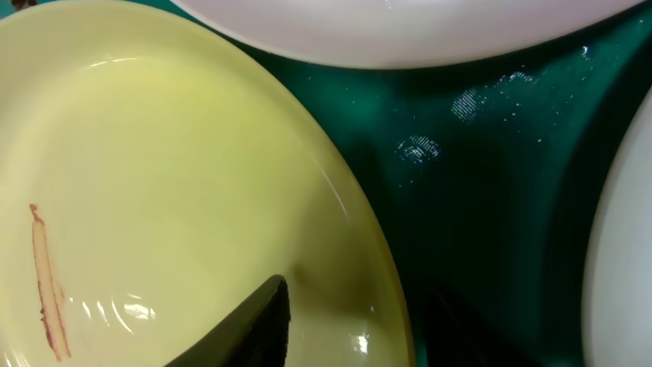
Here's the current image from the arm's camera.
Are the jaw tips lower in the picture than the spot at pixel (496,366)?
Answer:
no
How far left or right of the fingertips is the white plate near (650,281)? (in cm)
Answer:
right 6.1
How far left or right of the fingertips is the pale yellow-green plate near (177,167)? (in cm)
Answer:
left 5.7
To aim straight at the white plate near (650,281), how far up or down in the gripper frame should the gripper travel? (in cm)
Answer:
up 1.9
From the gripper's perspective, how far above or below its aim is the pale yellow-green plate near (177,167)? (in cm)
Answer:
up 2.2
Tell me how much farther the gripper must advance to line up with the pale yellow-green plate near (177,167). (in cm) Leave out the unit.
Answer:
3.2
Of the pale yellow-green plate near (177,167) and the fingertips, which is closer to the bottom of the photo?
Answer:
the fingertips
